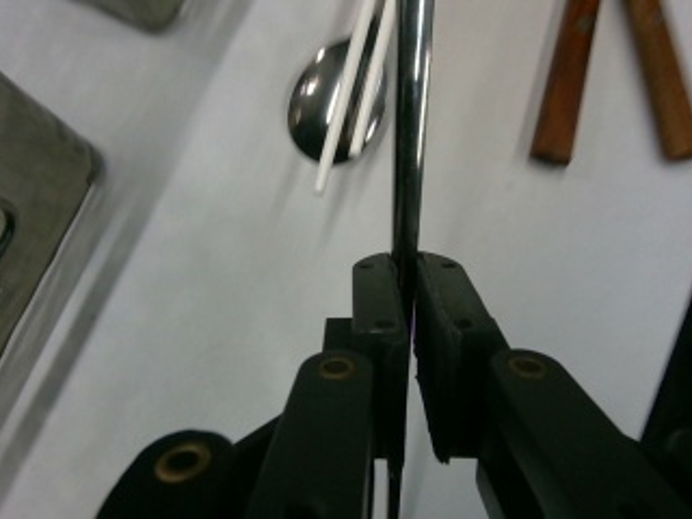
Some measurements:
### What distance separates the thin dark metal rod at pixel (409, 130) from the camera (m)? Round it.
0.08 metres

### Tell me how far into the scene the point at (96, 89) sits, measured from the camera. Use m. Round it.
0.19 metres

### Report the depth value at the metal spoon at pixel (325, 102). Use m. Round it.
0.19 metres

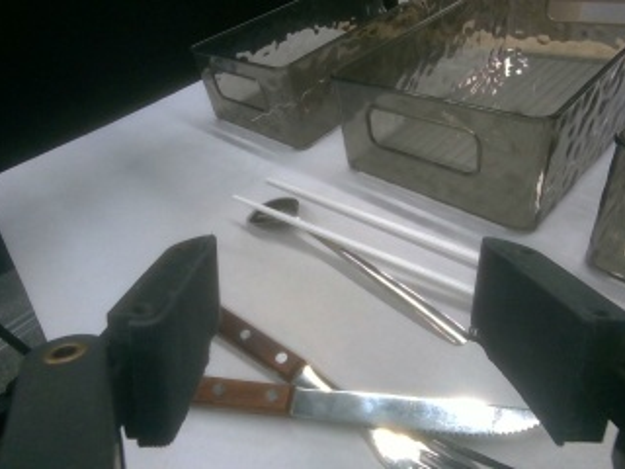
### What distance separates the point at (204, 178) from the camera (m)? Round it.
0.38 metres

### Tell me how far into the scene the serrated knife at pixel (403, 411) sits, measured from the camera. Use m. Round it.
0.18 metres

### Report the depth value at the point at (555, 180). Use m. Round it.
0.24 metres

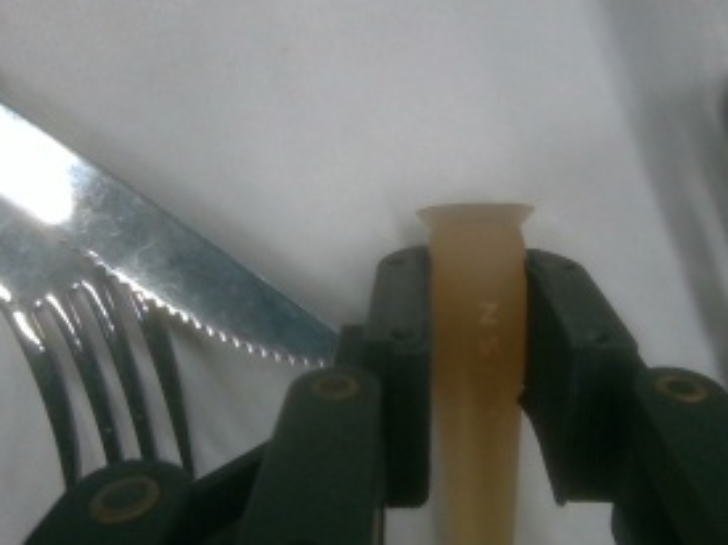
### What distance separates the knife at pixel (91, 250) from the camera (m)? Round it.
0.11 metres

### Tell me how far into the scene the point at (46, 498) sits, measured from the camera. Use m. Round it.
0.11 metres

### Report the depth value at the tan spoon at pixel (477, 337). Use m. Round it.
0.08 metres

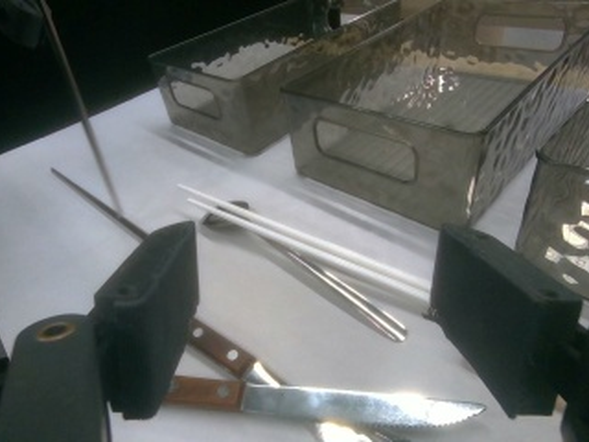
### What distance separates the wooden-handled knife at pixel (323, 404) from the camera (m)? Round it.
0.19 metres

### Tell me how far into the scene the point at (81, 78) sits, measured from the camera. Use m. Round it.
1.12 metres

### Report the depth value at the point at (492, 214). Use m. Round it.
0.28 metres

